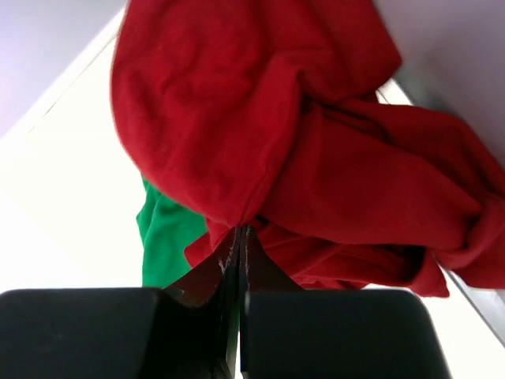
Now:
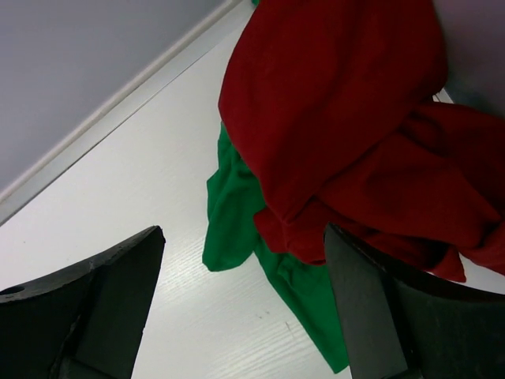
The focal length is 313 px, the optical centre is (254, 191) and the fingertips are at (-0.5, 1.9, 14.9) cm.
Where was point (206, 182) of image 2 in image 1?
[136, 219]
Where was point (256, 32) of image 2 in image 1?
[135, 34]
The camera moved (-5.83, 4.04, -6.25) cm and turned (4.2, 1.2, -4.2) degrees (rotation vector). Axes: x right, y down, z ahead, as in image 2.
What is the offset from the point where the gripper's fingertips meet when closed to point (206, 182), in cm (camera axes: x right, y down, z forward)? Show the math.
Match in image 1: (136, 219)
Lens distortion: small
Corrected for the turn = (136, 219) rotated by (-4.2, -1.2, 4.2) degrees = (125, 233)
Disparity in x = 125 - 206 = -81 px
Pixels from centre = 125 - 254 = -129 px
Depth = (focal length * move right - pixels from centre * move ahead) / disparity = (313 * (-5.83) - (-129) * (-6.25)) / (-81) = (-1824.79 - 806.25) / (-81) = -2631.04 / (-81) = 32.5 cm
Right of the camera = (x - centre x) * depth / focal length = (206 - 254) * 32.5 / 313 = -5.0 cm
Down from the camera = (y - centre y) * depth / focal length = (182 - 191) * 32.5 / 313 = -0.9 cm
From the fingertips = (right, down, depth) - fingertips = (-5.0, -0.9, 32.5) - (-0.5, 1.9, 14.9) = (-4.5, -2.8, 17.6) cm
Between the fingers? no
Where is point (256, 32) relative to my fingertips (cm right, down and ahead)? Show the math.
Match in image 1: (135, 34)
Lens distortion: small
Corrected for the turn = (135, 34) rotated by (-4.2, -1.2, 4.2) degrees = (142, 52)
Disparity in x = 142 - 256 = -114 px
Pixels from centre = 142 - 254 = -112 px
Depth = (focal length * move right - pixels from centre * move ahead) / disparity = (313 * (-5.83) - (-112) * (-6.25)) / (-114) = (-1824.79 - 700) / (-114) = -2524.79 / (-114) = 22.1 cm
Right of the camera = (x - centre x) * depth / focal length = (256 - 254) * 22.1 / 313 = 0.1 cm
Down from the camera = (y - centre y) * depth / focal length = (32 - 191) * 22.1 / 313 = -11.2 cm
From the fingertips = (right, down, depth) - fingertips = (0.1, -11.2, 22.1) - (-0.5, 1.9, 14.9) = (0.6, -13.1, 7.2) cm
Between the fingers? no
